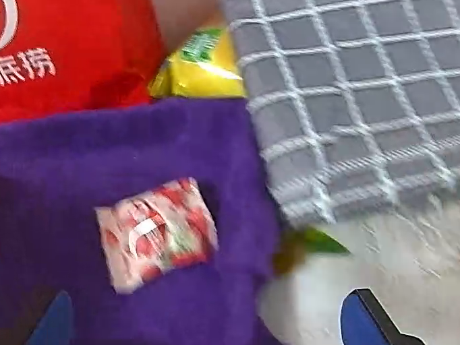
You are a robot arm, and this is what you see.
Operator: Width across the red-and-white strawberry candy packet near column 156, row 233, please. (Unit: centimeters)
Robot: 7.5 cm.
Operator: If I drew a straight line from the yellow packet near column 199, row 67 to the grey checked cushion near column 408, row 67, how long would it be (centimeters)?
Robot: 16.8 cm.
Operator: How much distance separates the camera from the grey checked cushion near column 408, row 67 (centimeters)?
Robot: 28.7 cm.
